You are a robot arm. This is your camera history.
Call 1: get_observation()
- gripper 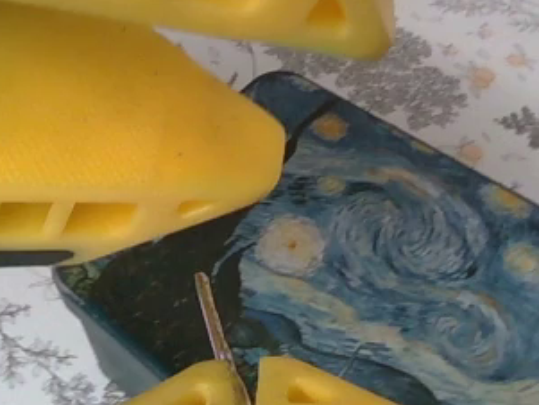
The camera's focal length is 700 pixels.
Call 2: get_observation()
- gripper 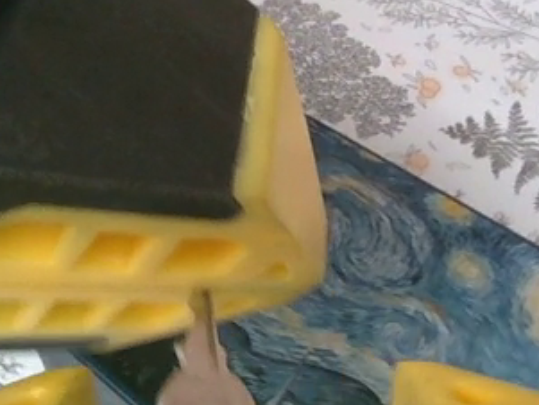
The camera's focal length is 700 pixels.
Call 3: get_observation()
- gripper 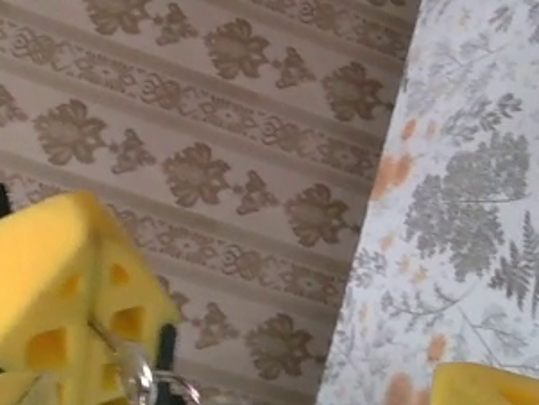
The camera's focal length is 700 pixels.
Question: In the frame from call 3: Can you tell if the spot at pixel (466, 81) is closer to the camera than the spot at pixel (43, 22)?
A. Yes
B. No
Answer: A

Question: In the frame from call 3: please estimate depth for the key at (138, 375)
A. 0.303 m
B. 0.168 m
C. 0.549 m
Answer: B

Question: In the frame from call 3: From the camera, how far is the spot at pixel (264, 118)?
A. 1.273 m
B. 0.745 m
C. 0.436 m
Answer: B

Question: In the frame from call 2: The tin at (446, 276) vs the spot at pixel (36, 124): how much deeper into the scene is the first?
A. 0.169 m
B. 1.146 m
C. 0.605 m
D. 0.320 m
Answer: A

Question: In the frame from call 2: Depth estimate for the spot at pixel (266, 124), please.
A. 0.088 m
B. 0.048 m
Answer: A

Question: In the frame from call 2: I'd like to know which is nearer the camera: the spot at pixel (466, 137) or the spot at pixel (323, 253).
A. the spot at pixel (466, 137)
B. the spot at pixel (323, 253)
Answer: B

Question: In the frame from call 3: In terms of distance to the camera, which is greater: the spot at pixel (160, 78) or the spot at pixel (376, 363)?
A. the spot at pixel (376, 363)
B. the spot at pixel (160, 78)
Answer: B

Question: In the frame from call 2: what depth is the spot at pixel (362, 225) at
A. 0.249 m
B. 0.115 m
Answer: A

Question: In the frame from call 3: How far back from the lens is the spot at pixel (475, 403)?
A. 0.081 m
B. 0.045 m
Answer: A

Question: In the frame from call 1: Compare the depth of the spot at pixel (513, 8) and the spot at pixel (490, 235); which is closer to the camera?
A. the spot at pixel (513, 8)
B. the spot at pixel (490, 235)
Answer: B

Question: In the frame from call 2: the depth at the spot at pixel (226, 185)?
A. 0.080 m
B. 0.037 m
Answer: A

